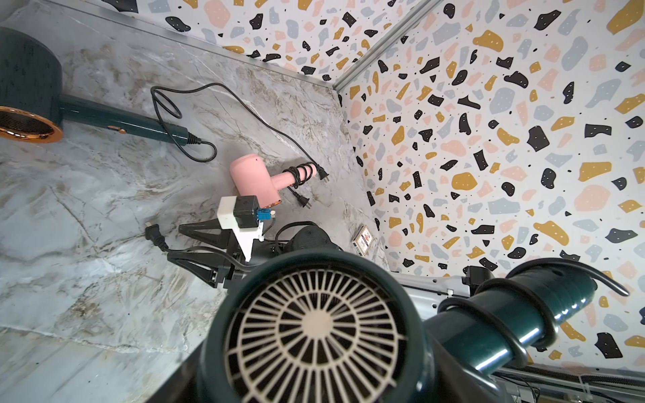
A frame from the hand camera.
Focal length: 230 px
> Looking at this photo, is the surface at (x=327, y=270) or the surface at (x=511, y=82) farther from where the picture was taken?
the surface at (x=511, y=82)
> How far does the camera sit from the surface at (x=163, y=314)?
roughly 37.1 centimetres
> Find the distance between the surface at (x=203, y=34) and the surface at (x=511, y=82).
roughly 78.0 centimetres
> the depth at the surface at (x=203, y=34)?
roughly 53.3 centimetres
> Range to the surface at (x=464, y=250)?
roughly 73.2 centimetres
> At what distance from the camera does the surface at (x=459, y=61) appear?
roughly 65.0 centimetres
